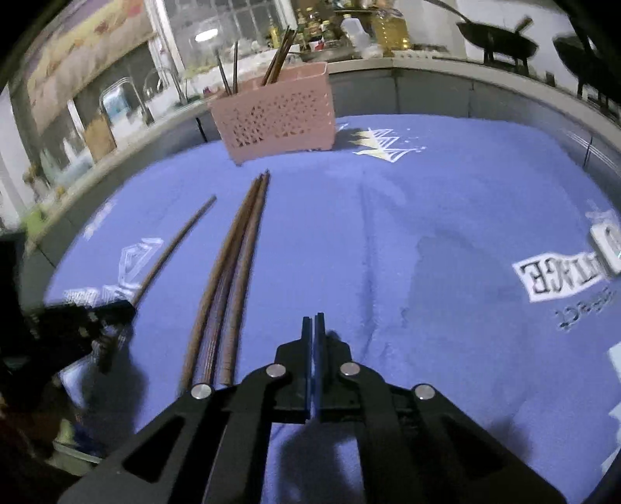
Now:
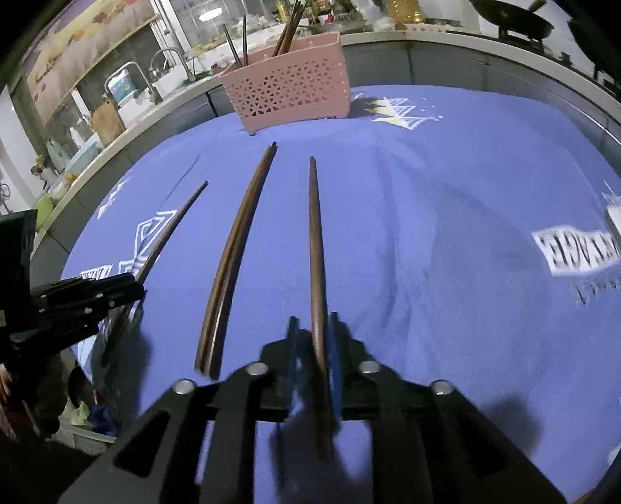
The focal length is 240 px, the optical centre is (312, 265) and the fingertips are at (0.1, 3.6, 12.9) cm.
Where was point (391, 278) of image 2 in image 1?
[369, 317]
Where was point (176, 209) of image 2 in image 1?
[163, 237]
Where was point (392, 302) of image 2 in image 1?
[370, 339]
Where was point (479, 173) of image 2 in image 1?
[461, 205]
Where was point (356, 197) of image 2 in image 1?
[337, 235]
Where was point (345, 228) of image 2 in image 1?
[326, 267]
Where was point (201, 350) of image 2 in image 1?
[186, 377]
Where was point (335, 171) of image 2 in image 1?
[318, 207]
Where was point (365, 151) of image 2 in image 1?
[348, 186]
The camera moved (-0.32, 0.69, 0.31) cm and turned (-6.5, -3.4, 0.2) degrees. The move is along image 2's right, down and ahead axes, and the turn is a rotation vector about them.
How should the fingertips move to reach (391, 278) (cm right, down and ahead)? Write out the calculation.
In image 1: (369, 317)
Lens distortion: too large to triangulate
Depth by eye ≈ 13.2 cm
Right of the camera ≈ 4.5 cm
Down from the camera ≈ 0.7 cm
Offset = (right, down, depth) - fingertips = (4.5, 0.7, 13.2) - (0.1, 3.6, 12.9) = (4.4, -2.9, 0.3) cm
Between the fingers? no
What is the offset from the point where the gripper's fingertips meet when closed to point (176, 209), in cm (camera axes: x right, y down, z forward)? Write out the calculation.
In image 1: (163, 237)
Lens distortion: too large to triangulate
Depth by eye ≈ 24.4 cm
Right of the camera ≈ -16.0 cm
Down from the camera ≈ -6.6 cm
Offset = (right, down, depth) - fingertips = (-16.0, -6.6, 24.4) - (0.1, 3.6, 12.9) = (-16.1, -10.2, 11.5) cm
Between the fingers? no
